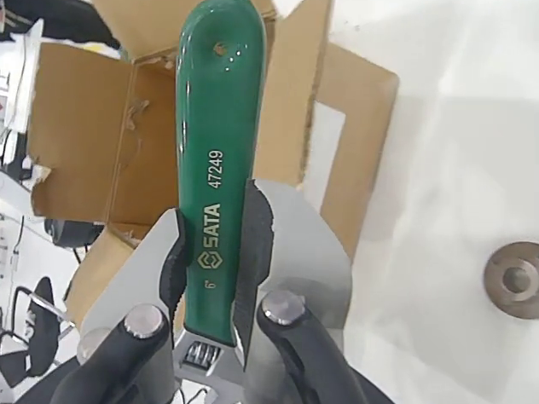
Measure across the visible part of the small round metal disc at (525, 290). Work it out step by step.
Physical size: about 5.5 cm
Opposite edges: (519, 318), (537, 243)
Apparent size = sqrt((537 - 519)^2 + (318 - 243)^2) = 77 px
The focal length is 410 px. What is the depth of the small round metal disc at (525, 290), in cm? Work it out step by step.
Distance = focal length * physical size / apparent size = 410 * 5.5 / 77 = 29.3 cm
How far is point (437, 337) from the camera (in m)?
0.340
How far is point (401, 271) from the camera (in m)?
0.375
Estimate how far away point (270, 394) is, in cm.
8.9
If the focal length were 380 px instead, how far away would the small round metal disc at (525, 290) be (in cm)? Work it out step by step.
Distance = focal length * physical size / apparent size = 380 * 5.5 / 77 = 27.1 cm
